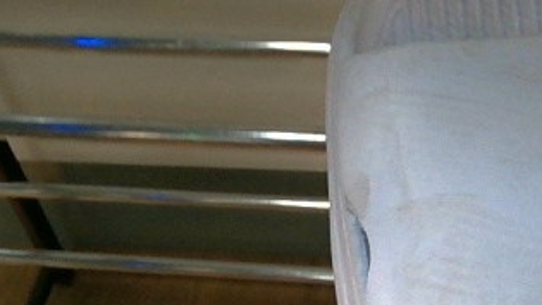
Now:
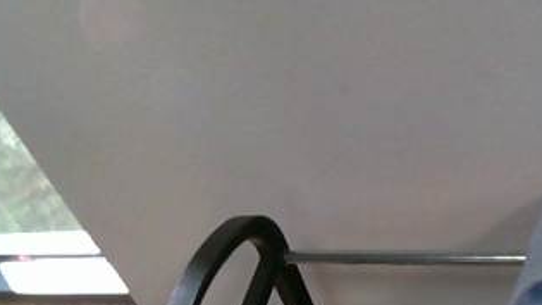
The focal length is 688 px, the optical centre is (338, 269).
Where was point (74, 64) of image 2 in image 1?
out of view
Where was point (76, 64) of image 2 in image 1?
out of view
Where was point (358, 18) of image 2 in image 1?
out of view
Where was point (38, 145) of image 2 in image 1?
out of view
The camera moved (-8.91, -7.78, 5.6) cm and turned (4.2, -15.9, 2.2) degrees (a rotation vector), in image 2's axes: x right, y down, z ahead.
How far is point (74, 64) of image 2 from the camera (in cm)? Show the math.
Same point in image 1: out of view, so can't triangulate
Depth ≈ 44.8 cm
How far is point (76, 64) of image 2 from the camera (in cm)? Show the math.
Same point in image 1: out of view, so can't triangulate
Depth ≈ 44.8 cm
